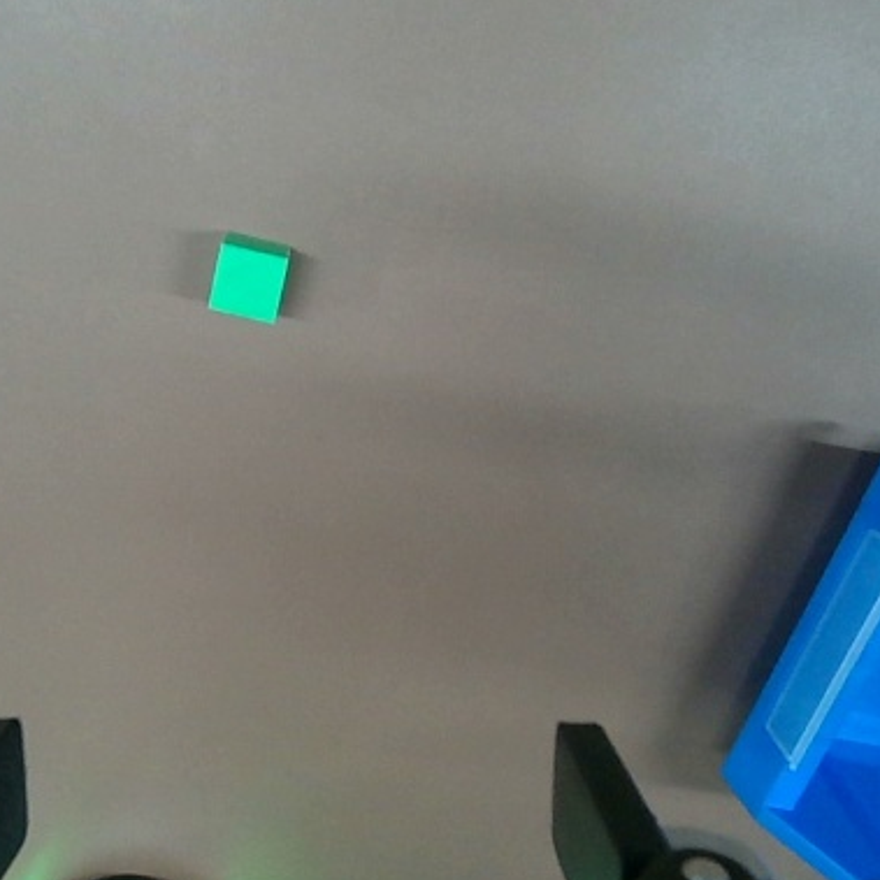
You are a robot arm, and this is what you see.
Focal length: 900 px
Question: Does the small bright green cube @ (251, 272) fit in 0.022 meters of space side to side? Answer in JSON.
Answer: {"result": false}

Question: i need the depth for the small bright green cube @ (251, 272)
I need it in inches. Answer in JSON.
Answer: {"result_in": 17.9}

